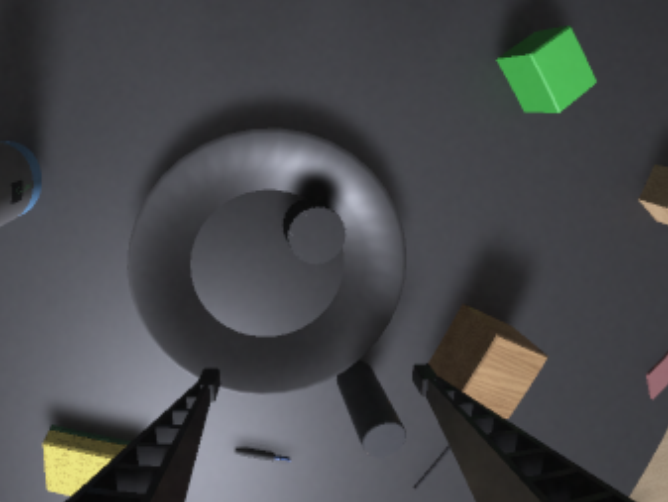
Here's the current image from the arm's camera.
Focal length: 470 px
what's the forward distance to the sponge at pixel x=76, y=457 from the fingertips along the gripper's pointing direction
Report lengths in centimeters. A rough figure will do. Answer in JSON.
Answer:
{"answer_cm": 12}
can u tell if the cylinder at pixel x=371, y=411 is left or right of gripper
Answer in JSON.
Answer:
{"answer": "right"}
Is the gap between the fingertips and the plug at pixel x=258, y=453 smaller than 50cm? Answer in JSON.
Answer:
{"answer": true}
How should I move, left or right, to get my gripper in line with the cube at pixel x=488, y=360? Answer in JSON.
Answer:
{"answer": "right"}
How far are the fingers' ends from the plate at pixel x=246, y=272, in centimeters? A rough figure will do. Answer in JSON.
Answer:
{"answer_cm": 14}
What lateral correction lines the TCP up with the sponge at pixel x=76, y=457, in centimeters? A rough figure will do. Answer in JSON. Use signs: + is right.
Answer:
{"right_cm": -17}
